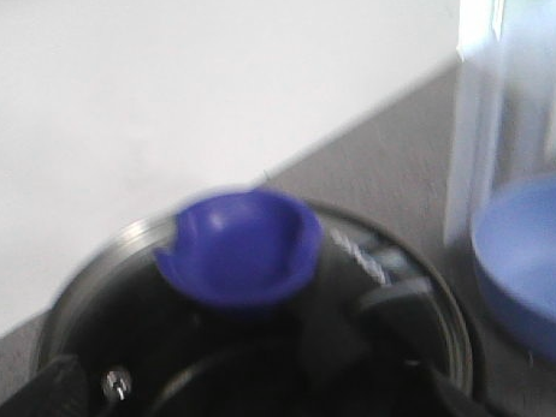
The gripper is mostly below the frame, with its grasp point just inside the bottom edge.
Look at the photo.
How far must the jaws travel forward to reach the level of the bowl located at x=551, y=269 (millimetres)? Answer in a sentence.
The approach depth from the fingertips to the bowl located at x=551, y=269 is about 292 mm.
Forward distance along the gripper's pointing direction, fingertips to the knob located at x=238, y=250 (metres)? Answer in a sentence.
Looking down the gripper's axis, the fingertips are behind the knob located at x=238, y=250 by 0.104 m.
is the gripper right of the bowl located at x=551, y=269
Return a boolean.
false
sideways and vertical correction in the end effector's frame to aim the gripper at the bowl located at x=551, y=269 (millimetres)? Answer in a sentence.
In the gripper frame, pointing the fingers straight at the bowl located at x=551, y=269 calls for a shift of 224 mm to the right and 104 mm down.
